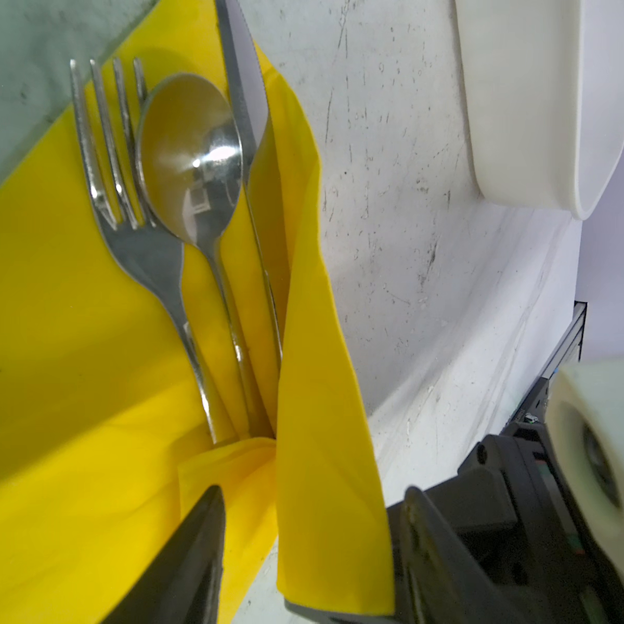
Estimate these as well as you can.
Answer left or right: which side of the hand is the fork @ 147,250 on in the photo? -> left
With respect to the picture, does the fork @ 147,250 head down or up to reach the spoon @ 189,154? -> up
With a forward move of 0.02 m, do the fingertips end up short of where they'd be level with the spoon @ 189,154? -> yes
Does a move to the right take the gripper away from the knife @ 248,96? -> yes
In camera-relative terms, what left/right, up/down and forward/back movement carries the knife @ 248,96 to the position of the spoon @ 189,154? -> left 0.014 m, down 0.028 m, back 0.021 m
